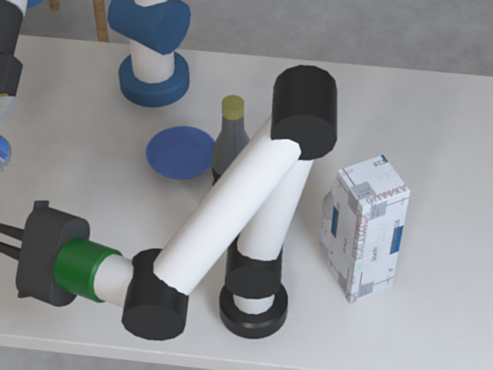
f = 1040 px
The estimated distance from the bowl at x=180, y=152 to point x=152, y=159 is 5 centimetres.
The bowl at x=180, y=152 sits 162 centimetres from the camera.
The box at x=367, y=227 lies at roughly 131 centimetres from the camera.
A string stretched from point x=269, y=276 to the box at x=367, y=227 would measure 14 centimetres.
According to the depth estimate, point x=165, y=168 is 159 centimetres from the camera.
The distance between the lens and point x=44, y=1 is 302 centimetres.
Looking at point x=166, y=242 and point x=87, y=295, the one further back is point x=166, y=242.
